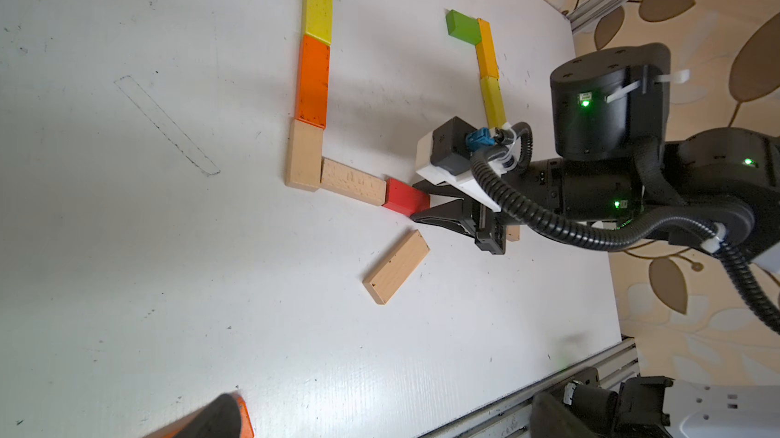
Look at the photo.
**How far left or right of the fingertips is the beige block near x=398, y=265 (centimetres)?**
1.5 to the right

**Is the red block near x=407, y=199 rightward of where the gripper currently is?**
Yes.

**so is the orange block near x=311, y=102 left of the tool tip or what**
Yes.

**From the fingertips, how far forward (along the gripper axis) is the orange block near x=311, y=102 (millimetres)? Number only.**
263

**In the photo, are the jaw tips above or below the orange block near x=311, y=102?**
Below.

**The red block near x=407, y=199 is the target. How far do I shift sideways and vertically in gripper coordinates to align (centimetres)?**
2.6 to the right, 3.6 down

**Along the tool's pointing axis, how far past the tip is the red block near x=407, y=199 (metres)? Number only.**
0.268

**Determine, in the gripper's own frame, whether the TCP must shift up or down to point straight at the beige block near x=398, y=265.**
down

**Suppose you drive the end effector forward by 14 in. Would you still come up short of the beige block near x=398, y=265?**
No.

